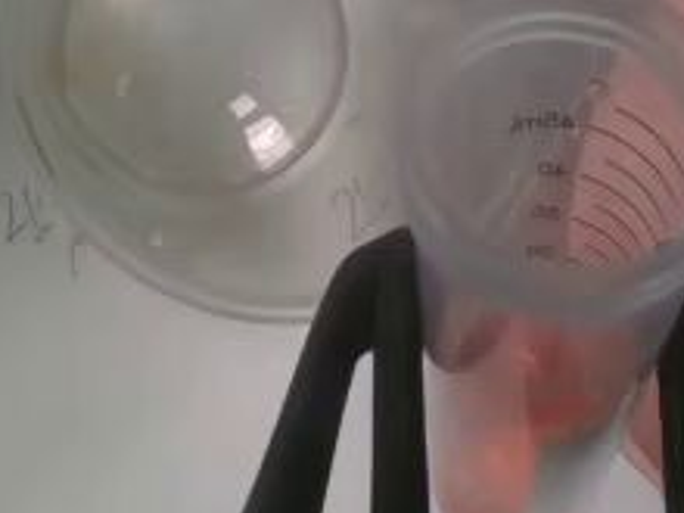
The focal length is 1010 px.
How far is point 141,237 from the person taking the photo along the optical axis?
0.800 ft

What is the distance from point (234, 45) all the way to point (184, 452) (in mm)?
100

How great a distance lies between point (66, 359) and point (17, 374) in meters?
0.011

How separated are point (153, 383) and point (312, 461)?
163 mm

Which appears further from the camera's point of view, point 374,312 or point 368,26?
point 368,26

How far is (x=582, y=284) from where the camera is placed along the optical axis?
9.5 centimetres

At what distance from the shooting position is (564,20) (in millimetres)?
104

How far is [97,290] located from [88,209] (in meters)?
0.019

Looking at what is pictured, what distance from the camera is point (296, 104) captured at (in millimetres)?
248

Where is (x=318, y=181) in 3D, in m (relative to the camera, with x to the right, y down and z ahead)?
(-0.005, -0.018, 0.253)

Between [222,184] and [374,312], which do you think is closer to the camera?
[374,312]

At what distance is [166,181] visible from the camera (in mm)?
243

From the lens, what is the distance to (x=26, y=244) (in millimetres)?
238

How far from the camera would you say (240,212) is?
249 millimetres

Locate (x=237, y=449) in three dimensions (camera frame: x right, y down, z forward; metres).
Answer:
(-0.026, 0.049, 0.259)

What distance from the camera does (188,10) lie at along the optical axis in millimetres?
237
